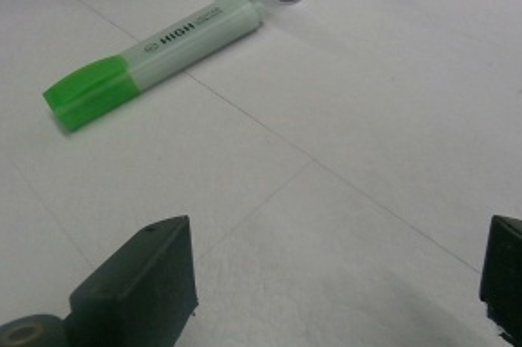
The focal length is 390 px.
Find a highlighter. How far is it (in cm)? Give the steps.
Location: (149, 60)
Edges: (145, 39), (167, 79)
Apparent size = sqrt((167 - 145)**2 + (79 - 39)**2) = 46 px
Real size ~ 2.3 cm
Depth = focal length * real size / apparent size = 390 * 2.3 / 46 = 19.5 cm
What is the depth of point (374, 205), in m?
0.150
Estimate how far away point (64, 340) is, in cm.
6.0
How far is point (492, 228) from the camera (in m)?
0.093
